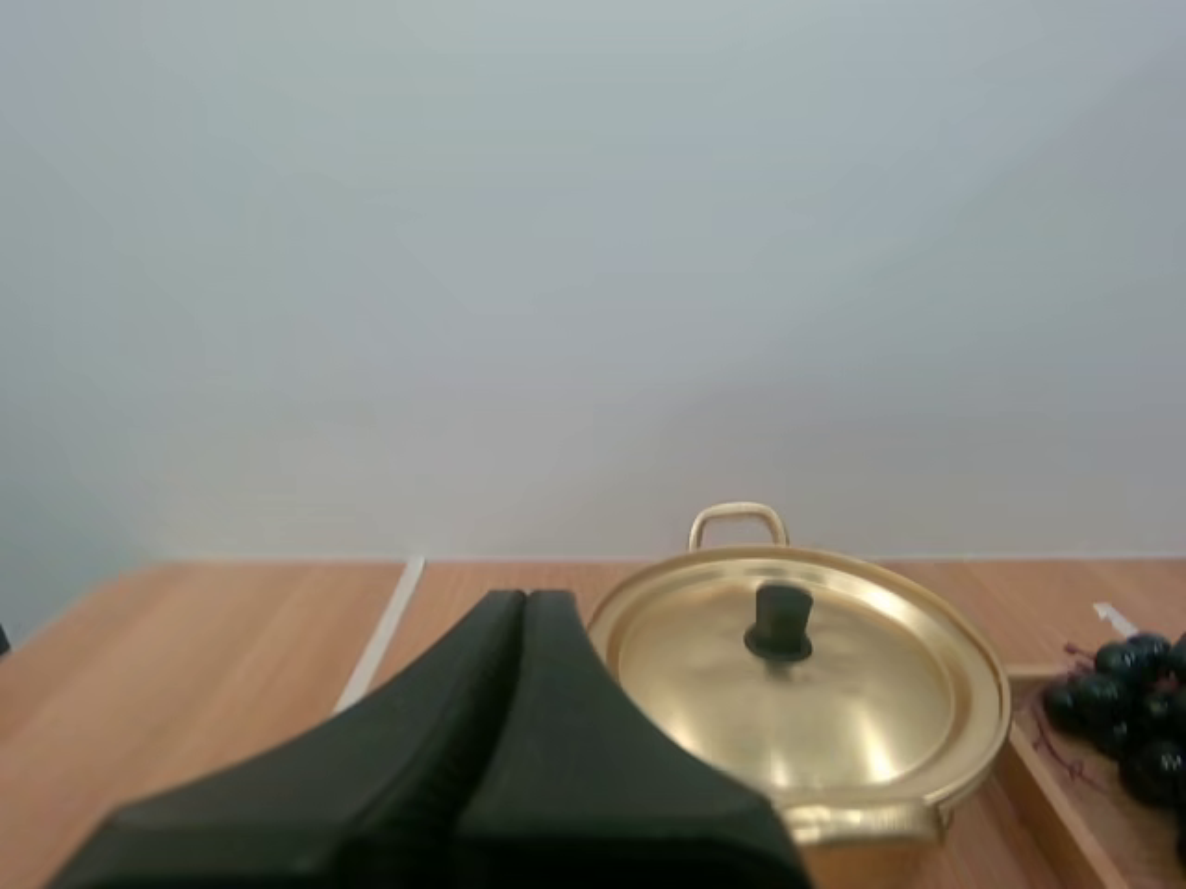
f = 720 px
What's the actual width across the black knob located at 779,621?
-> 2.1 centimeters
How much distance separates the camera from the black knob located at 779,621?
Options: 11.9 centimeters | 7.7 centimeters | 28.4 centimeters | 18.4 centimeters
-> 28.4 centimeters
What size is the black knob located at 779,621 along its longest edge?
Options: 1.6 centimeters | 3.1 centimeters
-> 3.1 centimeters
